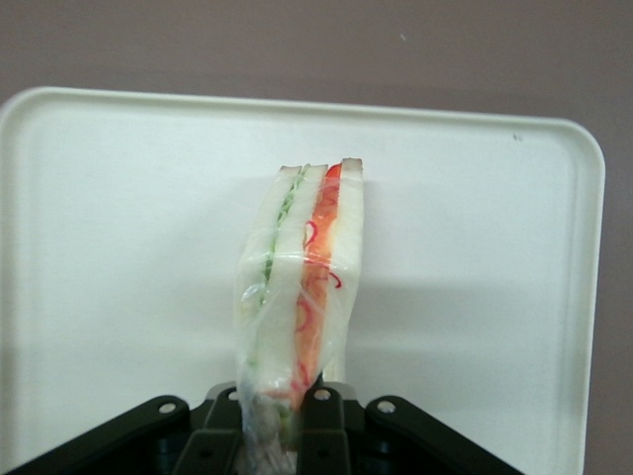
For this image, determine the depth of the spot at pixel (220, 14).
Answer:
23.8 cm
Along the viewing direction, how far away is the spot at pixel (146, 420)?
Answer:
10.4 cm
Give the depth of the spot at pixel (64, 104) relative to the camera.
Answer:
23.1 cm
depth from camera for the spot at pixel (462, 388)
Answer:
25.7 cm
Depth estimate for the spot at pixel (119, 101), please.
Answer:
23.4 cm
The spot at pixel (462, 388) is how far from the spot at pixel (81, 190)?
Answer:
27.6 cm
